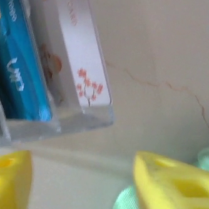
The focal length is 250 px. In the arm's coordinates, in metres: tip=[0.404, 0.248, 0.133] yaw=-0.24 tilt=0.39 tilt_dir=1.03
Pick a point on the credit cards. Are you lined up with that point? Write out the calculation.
Credit cards: pixel (14, 73)
Spot straight below the gripper: (71, 118)
Error right in the picture ~ -0.037 m
Error up in the picture ~ 0.028 m
Picture right, in the arm's axes = (cos(yaw), sin(yaw)) = (cos(-0.24), sin(-0.24)) = (0.971, -0.238)
Picture up, in the arm's axes = (-sin(yaw), cos(yaw)) = (0.238, 0.971)
Move = error right * picture right + error up * picture up = -0.037 * (0.971, -0.238) + 0.028 * (0.238, 0.971) = (-0.029, 0.036) m
Goal = tip + move = (0.404, 0.248) + (-0.029, 0.036) = (0.375, 0.284) m
Distance to move = sqrt((-0.029)**2 + 0.036**2) = 0.046 m
Lined up (within 0.02 m)? 0.046 >= 0.02, so no
